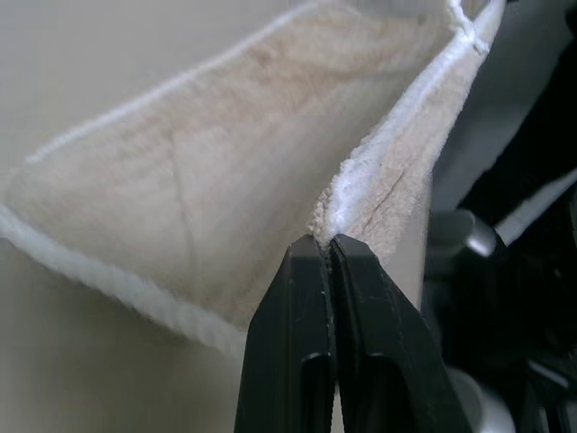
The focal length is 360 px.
Next: the point at (x=489, y=246) or the point at (x=370, y=305), which is closer to the camera?
=> the point at (x=370, y=305)
Relative to the camera, is the point at (x=382, y=283) nearer than the point at (x=278, y=166)?
=> yes
How far away does the point at (x=203, y=166) sit from the point where this was shot?
=> about 21 cm
